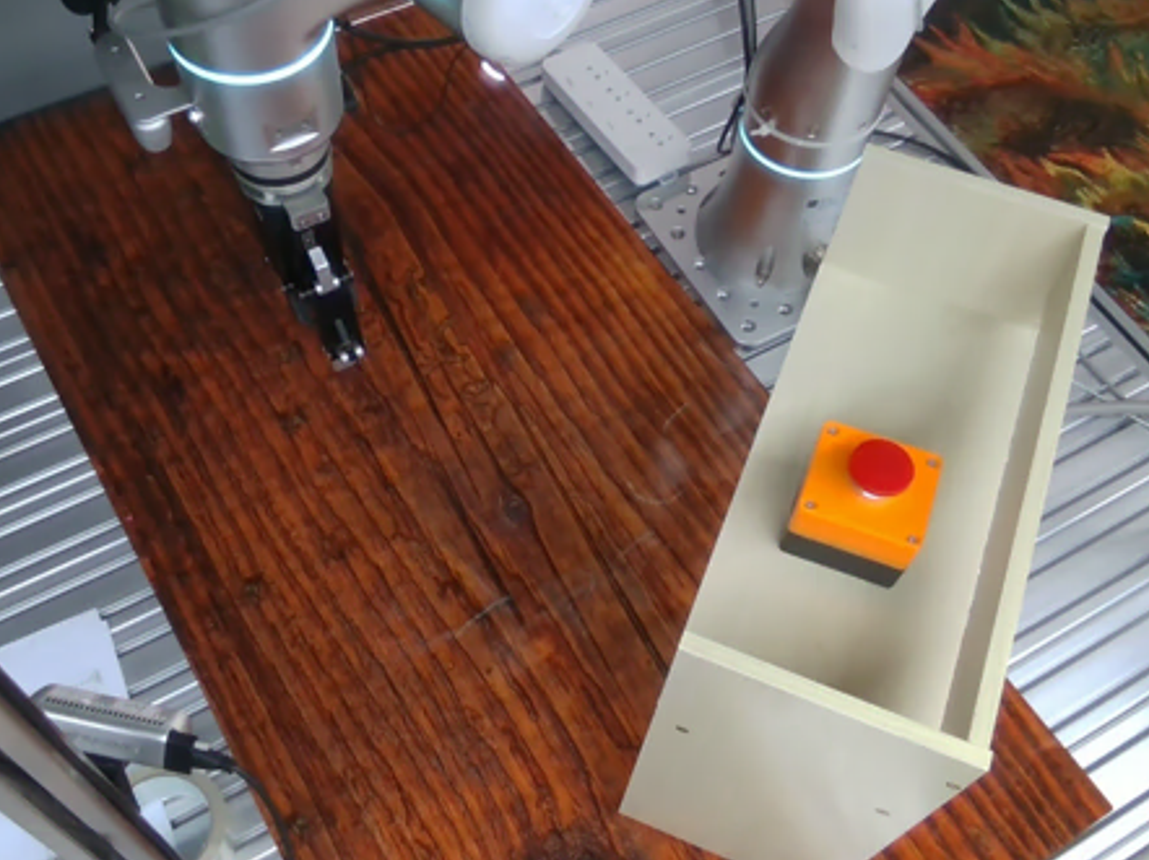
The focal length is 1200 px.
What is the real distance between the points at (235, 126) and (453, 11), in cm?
16.6
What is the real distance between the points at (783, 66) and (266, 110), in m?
0.50
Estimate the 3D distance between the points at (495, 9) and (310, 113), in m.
0.16
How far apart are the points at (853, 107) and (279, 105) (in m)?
0.54
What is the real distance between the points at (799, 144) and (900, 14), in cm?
15.4
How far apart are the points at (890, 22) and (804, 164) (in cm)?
16.9
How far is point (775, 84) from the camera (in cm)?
104.6
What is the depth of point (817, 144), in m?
1.07
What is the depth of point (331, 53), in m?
0.75
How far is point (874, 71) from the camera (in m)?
1.01
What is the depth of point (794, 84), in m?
1.03
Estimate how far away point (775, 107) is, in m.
1.06
